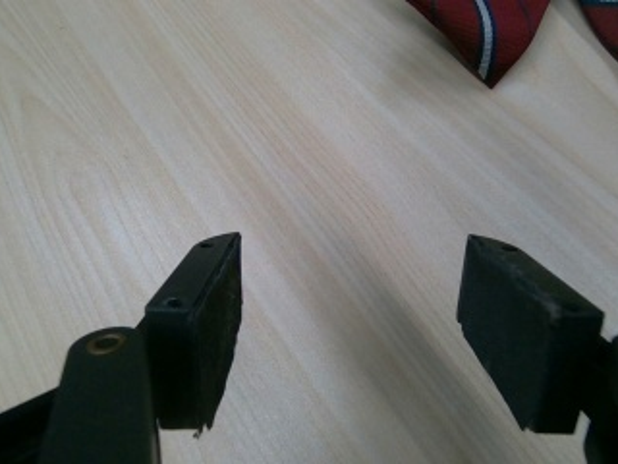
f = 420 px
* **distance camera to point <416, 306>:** 14.4cm.
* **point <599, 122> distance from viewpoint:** 14.8cm.
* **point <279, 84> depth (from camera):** 17.3cm.
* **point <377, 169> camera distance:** 15.8cm.
